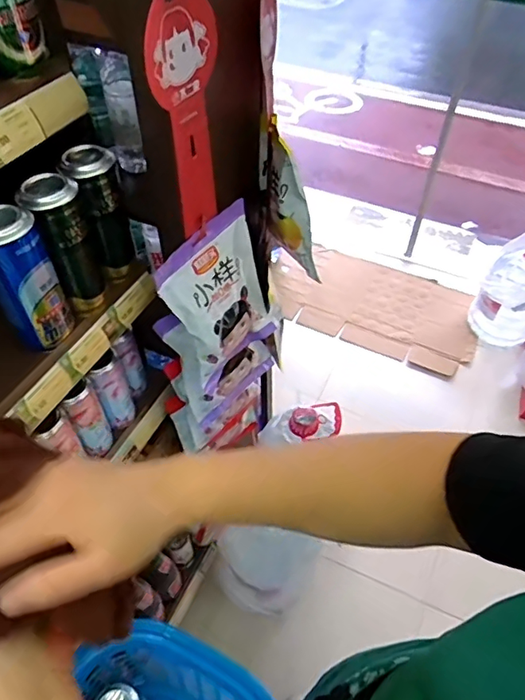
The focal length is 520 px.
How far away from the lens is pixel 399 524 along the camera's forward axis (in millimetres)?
405

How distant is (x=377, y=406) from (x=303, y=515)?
142.8cm

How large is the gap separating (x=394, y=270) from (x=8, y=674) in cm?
213.8

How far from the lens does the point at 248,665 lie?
1.49 metres

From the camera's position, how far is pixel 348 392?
180.5 cm

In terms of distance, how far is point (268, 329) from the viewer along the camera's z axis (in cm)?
83.8

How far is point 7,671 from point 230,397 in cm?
61.2

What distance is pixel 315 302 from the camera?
6.772 feet

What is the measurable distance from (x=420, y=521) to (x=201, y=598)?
126.1 cm

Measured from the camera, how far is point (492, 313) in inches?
73.28

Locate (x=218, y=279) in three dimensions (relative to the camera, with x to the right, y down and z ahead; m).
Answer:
(-0.060, -0.095, 0.707)

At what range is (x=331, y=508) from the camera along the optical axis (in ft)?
1.30

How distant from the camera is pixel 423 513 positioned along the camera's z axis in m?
0.41

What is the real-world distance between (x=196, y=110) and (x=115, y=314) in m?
0.27

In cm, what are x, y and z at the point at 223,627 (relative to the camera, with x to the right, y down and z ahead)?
(-11.0, 79.3, 149.1)

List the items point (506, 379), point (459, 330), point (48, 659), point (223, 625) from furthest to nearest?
1. point (459, 330)
2. point (506, 379)
3. point (223, 625)
4. point (48, 659)

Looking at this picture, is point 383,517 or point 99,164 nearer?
point 383,517

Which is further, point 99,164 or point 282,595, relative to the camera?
point 282,595

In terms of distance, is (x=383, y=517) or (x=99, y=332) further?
(x=99, y=332)

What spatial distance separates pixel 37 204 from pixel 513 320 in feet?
5.61

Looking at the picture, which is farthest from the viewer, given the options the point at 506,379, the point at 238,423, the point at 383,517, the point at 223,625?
the point at 506,379

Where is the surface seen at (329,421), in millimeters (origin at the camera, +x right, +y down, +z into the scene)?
(170, 180, 1322)

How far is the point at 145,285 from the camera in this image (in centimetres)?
70.9
